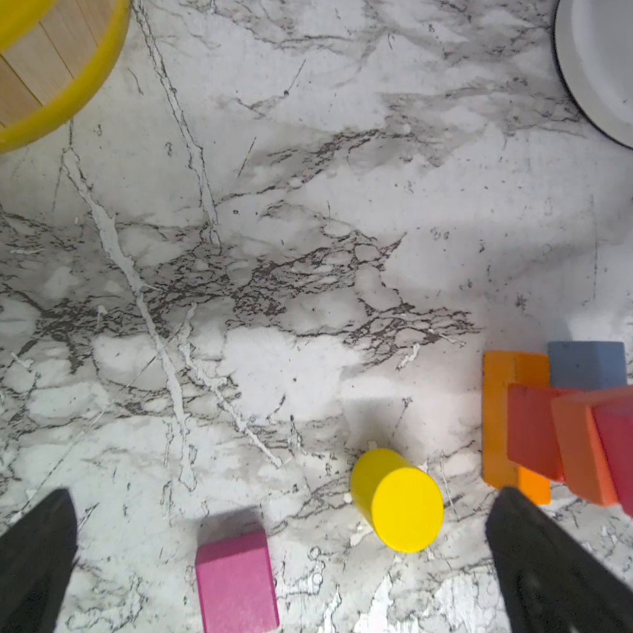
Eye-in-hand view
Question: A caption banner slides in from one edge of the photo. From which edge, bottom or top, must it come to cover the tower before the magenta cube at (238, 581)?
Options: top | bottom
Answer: top

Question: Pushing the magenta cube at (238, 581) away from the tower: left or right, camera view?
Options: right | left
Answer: left

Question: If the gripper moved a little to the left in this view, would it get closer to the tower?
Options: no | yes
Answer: no

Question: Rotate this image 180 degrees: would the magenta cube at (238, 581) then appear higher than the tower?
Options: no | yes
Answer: yes

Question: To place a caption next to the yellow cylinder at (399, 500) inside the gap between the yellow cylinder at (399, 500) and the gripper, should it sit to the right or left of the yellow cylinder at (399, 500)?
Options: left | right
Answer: left

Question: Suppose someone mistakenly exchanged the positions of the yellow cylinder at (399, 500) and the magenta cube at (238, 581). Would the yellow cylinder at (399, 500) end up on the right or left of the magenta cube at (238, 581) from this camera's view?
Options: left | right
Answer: left

